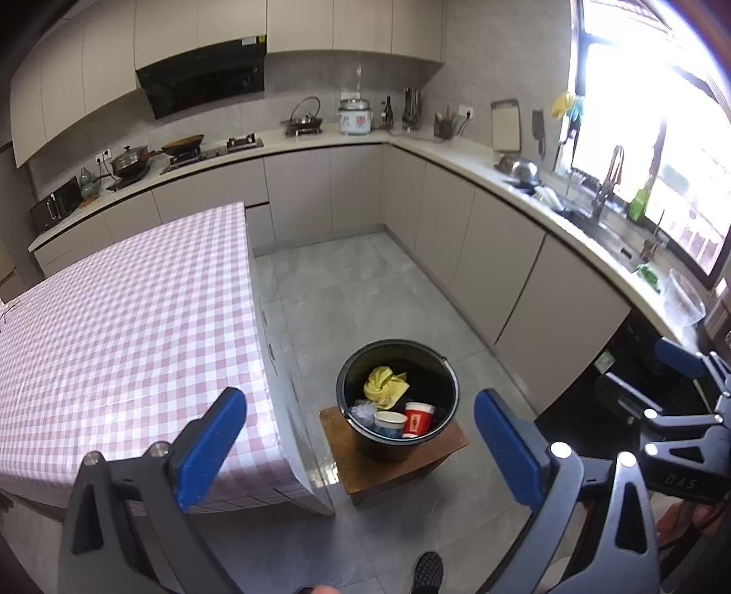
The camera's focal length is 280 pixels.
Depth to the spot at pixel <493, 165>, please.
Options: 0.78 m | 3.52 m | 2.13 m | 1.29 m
1.29 m
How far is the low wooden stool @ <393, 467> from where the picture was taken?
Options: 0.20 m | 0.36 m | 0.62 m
0.62 m
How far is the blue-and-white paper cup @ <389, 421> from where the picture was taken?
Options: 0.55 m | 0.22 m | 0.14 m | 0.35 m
0.55 m
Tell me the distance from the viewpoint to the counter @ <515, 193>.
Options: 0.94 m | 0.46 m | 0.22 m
0.94 m
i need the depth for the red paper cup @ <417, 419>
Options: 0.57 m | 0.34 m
0.57 m
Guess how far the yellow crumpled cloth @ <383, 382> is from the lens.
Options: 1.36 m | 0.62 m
0.62 m
